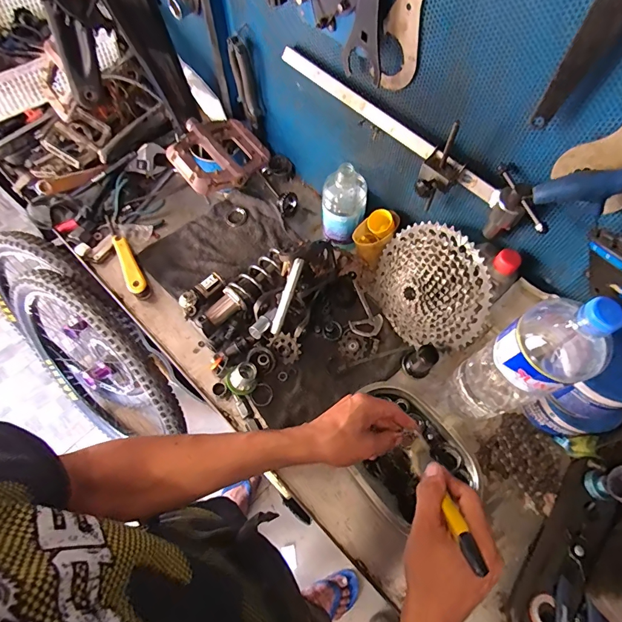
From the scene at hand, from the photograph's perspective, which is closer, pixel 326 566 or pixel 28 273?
pixel 28 273

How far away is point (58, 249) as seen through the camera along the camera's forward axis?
99.9 cm

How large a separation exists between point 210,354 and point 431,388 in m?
0.36

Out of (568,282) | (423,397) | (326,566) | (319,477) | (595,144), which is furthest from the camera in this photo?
(326,566)

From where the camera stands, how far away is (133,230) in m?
0.74

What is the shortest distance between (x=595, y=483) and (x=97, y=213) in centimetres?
91.8

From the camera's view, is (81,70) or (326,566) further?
(326,566)

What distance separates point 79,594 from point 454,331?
1.646 feet

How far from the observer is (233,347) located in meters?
0.62

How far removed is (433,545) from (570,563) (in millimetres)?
251

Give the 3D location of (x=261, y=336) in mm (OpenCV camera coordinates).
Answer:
(-80, 40, 617)

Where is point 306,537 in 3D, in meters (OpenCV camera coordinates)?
(-0.015, 0.733, 1.250)

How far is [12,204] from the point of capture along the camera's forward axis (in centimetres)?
189.7

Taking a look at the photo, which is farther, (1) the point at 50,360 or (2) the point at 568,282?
(1) the point at 50,360

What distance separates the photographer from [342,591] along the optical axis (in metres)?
1.17

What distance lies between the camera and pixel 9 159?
2.558 ft

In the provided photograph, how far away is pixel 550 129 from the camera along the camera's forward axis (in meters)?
0.40

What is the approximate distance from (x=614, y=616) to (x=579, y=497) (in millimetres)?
131

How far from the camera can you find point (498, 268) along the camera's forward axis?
1.703 feet

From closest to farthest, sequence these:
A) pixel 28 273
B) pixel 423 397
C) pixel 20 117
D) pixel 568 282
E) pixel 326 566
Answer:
pixel 568 282, pixel 423 397, pixel 20 117, pixel 28 273, pixel 326 566

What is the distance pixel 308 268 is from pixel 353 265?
8.5cm

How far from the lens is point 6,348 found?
5.015 ft

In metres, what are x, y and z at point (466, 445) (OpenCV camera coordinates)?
(0.235, 0.203, 0.584)
